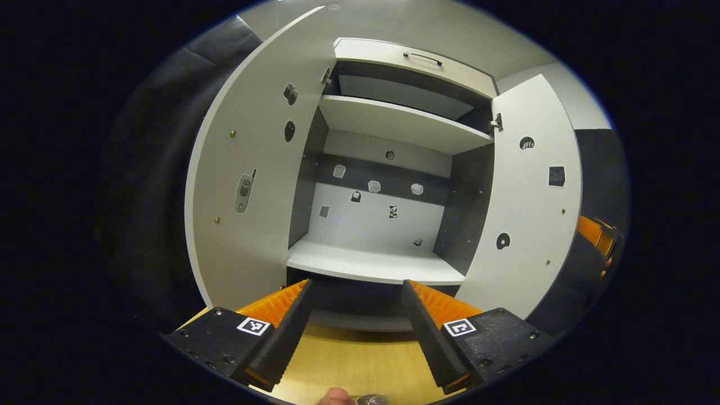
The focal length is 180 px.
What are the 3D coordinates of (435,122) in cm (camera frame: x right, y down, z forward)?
(20.1, -24.6, 39.7)

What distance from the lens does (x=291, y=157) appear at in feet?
1.003

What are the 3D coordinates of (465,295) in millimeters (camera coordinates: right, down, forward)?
(258, 250, 329)

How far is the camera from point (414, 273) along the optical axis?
0.409m

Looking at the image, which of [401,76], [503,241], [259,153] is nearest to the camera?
[259,153]

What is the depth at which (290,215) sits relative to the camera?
0.362 meters

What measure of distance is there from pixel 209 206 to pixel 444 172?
0.706m

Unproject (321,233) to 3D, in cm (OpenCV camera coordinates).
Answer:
(-14.2, 11.9, 65.7)

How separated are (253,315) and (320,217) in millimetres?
583

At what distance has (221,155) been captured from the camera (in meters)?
0.129

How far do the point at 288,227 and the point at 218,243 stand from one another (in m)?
0.219

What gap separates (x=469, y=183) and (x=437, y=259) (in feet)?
1.002

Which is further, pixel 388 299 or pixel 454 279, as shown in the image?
pixel 388 299

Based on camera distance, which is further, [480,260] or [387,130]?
[387,130]

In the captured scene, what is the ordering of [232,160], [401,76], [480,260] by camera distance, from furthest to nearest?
[401,76] > [480,260] > [232,160]

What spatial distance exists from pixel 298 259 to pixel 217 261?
0.257 metres

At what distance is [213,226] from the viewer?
0.134 meters

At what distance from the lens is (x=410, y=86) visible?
1.464ft

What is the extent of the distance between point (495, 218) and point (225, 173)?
49.7cm

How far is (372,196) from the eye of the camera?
63.8cm

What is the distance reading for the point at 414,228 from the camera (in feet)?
2.132

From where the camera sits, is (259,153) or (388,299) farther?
(388,299)

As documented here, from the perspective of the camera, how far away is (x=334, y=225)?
2.144 ft
